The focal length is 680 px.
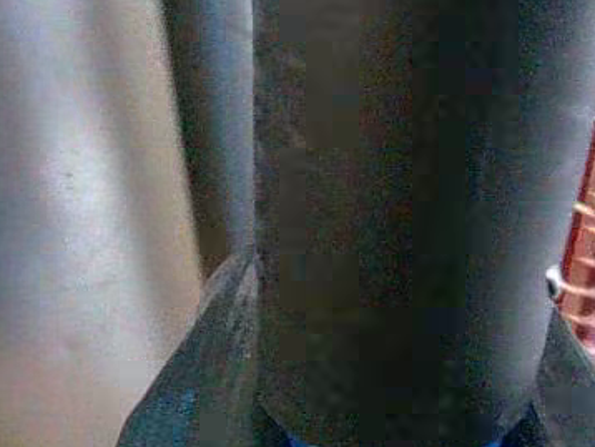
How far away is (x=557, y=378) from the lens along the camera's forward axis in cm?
6.6

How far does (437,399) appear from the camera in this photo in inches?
2.18

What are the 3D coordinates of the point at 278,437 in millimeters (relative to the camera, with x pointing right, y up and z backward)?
(-2, -19, -61)

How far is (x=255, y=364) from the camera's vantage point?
6.7 centimetres

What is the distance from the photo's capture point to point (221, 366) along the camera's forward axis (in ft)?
0.220

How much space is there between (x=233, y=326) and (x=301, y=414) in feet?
0.050

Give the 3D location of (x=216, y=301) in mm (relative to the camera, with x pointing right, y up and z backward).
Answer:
(-9, -9, -75)

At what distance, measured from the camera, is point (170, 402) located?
0.065 metres

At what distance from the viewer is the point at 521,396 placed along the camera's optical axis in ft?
0.198

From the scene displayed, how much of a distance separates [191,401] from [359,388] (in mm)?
18

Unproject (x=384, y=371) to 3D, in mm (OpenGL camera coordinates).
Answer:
(7, -12, -54)

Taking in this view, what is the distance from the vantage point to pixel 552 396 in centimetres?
6.5

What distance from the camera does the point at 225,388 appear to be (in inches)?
2.55

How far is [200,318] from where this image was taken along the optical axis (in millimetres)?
75
